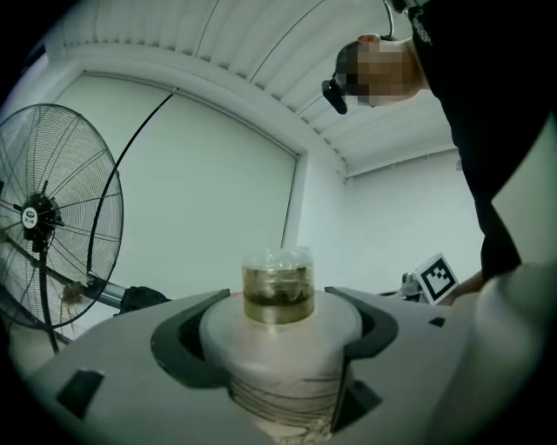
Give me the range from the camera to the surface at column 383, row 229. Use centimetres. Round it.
163
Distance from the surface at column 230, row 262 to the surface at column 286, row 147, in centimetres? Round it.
167
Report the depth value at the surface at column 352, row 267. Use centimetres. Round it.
184
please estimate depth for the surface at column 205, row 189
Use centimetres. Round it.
112
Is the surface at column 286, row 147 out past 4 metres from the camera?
no
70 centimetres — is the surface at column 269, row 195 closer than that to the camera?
no
